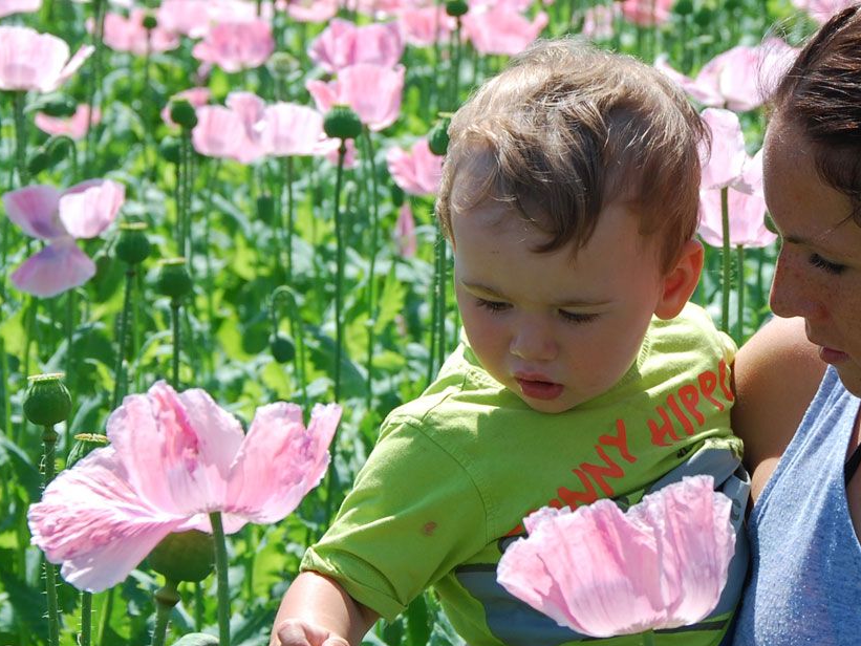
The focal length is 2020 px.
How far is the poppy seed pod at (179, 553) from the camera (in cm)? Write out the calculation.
Endpoints: (143, 560), (215, 560)
Physical span ~ 5.7 cm
Span in pixels = 215 - 143 = 72 px
Depth = focal length * physical span / span in pixels = 2020 * 5.7 / 72 = 159.9 cm
